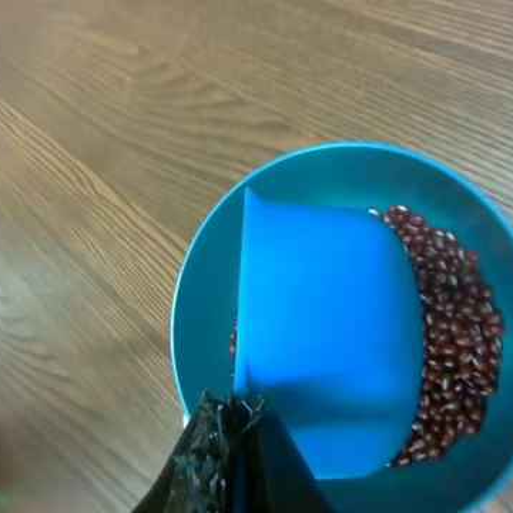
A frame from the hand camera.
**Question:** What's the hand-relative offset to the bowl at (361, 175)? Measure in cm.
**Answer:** right 5.4 / up 1.3 / forward 14.8

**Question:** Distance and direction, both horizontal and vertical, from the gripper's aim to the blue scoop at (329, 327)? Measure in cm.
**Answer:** right 1.9 / up 1.2

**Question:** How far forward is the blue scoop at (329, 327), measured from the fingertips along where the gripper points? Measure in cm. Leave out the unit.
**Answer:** 1.8

